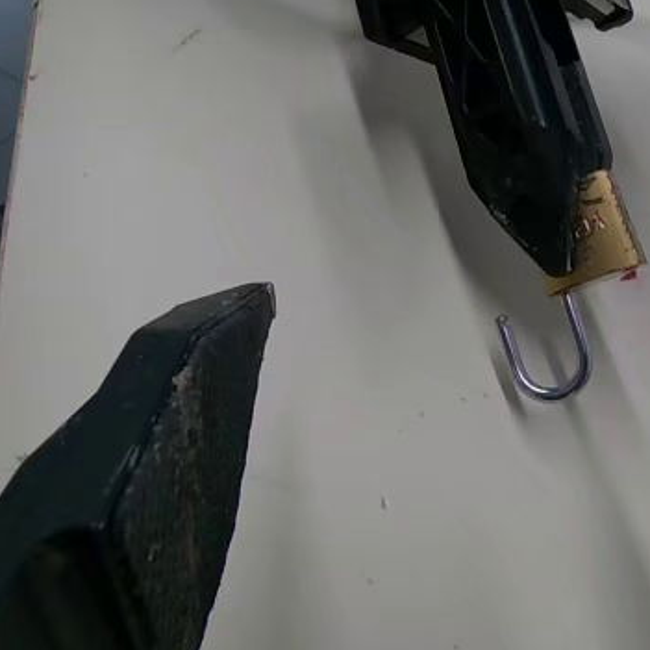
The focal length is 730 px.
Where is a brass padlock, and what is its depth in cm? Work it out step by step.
Position in the image: (597, 232)
Endpoints: (576, 193), (597, 279)
Size in pixels = √((597 - 576)² + (279 - 193)²) = 89 px
Actual size ≈ 2.1 cm
Distance from the camera = focal length · actual size / size in pixels = 730 · 2.1 / 89 = 17.2 cm
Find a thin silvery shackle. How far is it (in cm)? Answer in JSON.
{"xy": [549, 358], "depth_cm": 19.1}
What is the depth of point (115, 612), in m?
0.060
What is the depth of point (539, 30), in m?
0.172
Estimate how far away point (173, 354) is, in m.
0.074
